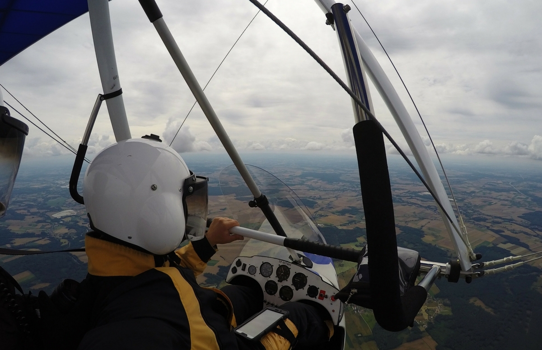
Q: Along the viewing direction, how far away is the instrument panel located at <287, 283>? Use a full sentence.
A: From the lens, the instrument panel located at <287, 283> is about 132.7 cm away.
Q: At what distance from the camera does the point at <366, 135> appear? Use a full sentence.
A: The range from the camera to the point at <366, 135> is 58.9 cm.
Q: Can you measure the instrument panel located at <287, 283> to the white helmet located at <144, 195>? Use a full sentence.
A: A string stretched from the instrument panel located at <287, 283> to the white helmet located at <144, 195> would measure 72.2 cm.
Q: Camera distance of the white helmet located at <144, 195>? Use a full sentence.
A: Measured from the camera, the white helmet located at <144, 195> is 84.0 cm away.
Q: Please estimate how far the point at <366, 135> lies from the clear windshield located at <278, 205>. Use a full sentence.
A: The point at <366, 135> and the clear windshield located at <278, 205> are 92.6 cm apart.
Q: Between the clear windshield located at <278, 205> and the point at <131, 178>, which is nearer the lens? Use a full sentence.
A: Of the point at <131, 178> and the clear windshield located at <278, 205>, the lower depth value goes to the point at <131, 178>.
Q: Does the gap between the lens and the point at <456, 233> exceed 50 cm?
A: Yep.
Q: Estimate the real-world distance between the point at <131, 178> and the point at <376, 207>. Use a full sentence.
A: In the real scene, the point at <131, 178> and the point at <376, 207> are separated by 57.9 cm, point to point.
